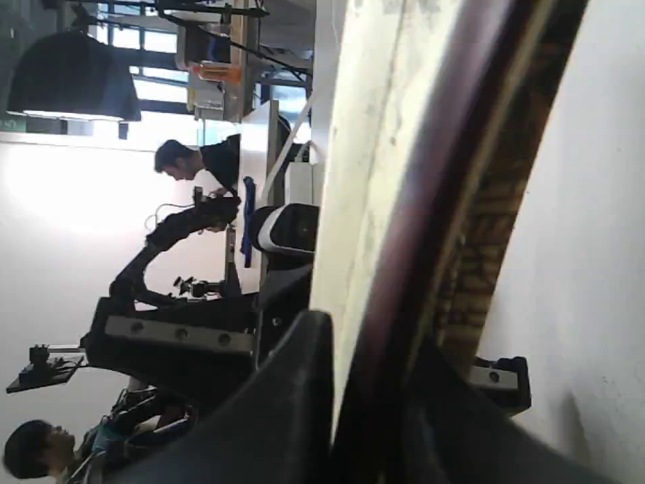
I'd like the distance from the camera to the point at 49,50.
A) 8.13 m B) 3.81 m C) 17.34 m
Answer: B) 3.81 m
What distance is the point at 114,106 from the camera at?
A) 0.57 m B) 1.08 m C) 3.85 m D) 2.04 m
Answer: C) 3.85 m
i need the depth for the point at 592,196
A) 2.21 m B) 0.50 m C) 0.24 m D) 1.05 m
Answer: C) 0.24 m
